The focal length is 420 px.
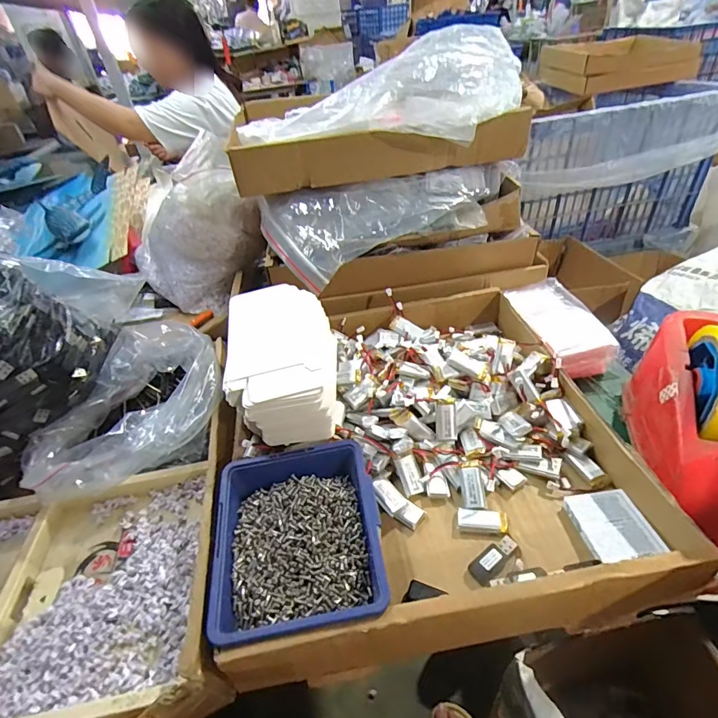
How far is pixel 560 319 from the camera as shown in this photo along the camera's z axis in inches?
20.23

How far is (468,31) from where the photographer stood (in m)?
0.577

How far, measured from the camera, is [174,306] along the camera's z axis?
0.729 metres

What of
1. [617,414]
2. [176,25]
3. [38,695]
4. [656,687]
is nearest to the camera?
[38,695]

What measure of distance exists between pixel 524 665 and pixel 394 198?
66.6 centimetres

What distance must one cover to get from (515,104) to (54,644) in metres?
0.711

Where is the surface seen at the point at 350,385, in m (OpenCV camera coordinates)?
(-0.009, 0.030, 0.469)

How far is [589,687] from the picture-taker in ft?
2.615

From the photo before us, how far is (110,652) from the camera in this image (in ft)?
1.022

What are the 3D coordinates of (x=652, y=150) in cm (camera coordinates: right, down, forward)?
(88.0, -62.7, 126.4)

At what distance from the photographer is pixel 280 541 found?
336 mm

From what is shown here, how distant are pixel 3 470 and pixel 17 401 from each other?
8.7cm

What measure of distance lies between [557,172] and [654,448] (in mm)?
1153

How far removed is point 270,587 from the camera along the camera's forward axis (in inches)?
12.23

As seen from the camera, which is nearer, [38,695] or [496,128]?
[38,695]

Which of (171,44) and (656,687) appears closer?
(656,687)

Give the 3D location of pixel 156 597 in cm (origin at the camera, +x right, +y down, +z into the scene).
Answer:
(-16.4, 19.2, 34.0)

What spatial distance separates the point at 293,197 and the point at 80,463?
0.385m

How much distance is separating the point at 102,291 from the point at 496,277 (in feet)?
1.836

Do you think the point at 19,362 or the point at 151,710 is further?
the point at 19,362

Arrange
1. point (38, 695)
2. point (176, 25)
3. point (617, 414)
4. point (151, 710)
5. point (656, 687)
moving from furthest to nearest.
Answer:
point (176, 25)
point (656, 687)
point (617, 414)
point (38, 695)
point (151, 710)

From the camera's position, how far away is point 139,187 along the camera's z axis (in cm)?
103.1

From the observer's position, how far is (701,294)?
0.978m
